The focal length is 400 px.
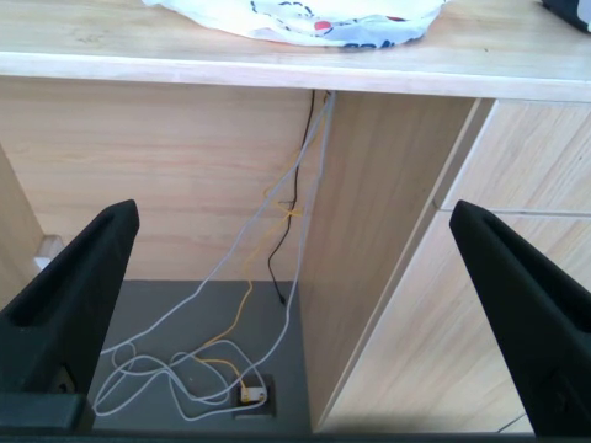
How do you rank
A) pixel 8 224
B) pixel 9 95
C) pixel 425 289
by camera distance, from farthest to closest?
pixel 8 224 → pixel 9 95 → pixel 425 289

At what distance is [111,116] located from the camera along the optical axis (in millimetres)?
852

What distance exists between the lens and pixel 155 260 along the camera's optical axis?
1.218 metres

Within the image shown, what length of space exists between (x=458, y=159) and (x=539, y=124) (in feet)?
0.254

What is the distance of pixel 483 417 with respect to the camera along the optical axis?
2.989 feet

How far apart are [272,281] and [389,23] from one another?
1.025 meters

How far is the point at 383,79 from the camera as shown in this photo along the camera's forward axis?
14.03 inches

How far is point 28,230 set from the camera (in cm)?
101.3

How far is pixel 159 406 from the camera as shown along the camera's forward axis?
104.7cm

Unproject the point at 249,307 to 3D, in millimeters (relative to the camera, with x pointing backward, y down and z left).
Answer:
(-1245, 264, 146)

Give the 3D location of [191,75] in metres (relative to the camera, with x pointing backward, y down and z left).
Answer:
(-0.340, -0.124, 0.089)

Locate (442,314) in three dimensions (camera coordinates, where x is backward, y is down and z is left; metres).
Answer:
(-0.601, 0.134, -0.211)

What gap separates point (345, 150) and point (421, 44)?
15.27 inches

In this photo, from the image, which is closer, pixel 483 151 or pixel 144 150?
pixel 483 151

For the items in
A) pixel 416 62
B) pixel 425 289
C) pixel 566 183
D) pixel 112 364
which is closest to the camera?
pixel 416 62

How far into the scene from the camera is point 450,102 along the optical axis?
1.370ft

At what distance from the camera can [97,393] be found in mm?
1055

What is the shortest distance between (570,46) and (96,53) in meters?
0.428

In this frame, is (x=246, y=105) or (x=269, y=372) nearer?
(x=246, y=105)

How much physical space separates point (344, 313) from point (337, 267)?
96 mm

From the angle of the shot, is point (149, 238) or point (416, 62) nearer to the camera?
point (416, 62)

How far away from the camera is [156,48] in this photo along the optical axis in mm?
337

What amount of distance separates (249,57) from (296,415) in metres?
0.989
